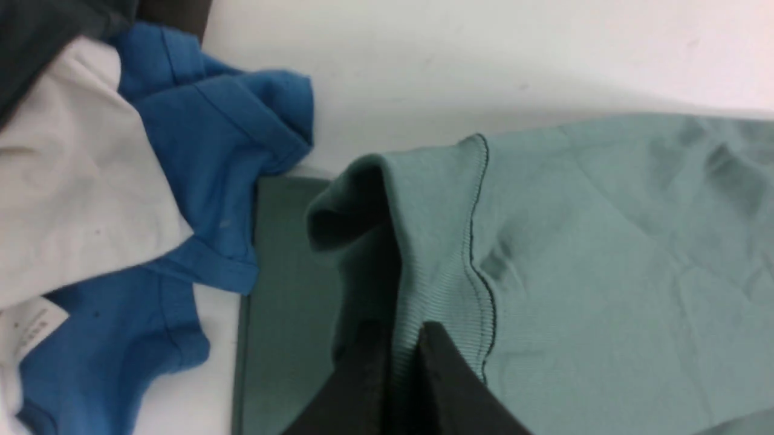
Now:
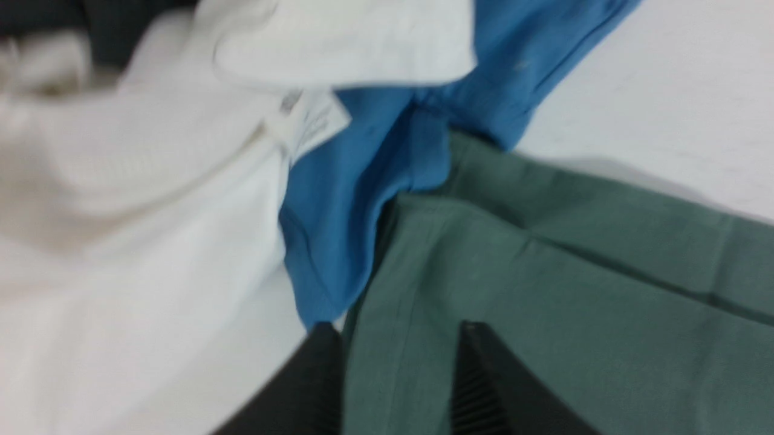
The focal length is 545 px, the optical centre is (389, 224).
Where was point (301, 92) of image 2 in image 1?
[2, 311]
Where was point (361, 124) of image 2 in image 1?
[85, 311]
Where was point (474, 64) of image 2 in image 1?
[189, 232]
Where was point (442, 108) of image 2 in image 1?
[176, 270]
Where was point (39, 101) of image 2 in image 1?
out of view
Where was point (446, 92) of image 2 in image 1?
[173, 257]
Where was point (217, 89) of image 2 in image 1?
out of view
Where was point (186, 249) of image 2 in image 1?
out of view
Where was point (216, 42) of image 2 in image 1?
out of view
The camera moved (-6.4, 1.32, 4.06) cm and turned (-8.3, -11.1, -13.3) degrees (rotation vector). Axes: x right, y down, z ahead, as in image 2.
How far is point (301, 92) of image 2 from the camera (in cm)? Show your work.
In image 1: (2, 311)
Lens distortion: small
With the camera's turn undone = (2, 311) rotated by (8.3, 11.1, 13.3) degrees = (143, 157)
Parallax in x = 143 - 301 = -158 px
Pixels from centre = 143 - 389 = -246 px
Depth = (focal length × move right - pixels from centre × move ahead) / parallax = (545 × (-6.4) - (-246) × 4.06) / (-158) = (-3488 - (-998.76)) / (-158) = -2489.24 / (-158) = 15.8 cm
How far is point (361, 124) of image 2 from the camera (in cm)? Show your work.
In image 1: (85, 311)
Lens distortion: small
With the camera's turn undone = (85, 311) rotated by (8.3, 11.1, 13.3) degrees = (210, 174)
Parallax in x = 210 - 361 = -151 px
Pixels from centre = 210 - 389 = -179 px
Depth = (focal length × move right - pixels from centre × move ahead) / parallax = (545 × (-6.4) - (-179) × 4.06) / (-151) = (-3488 - (-726.74)) / (-151) = -2761.26 / (-151) = 18.3 cm
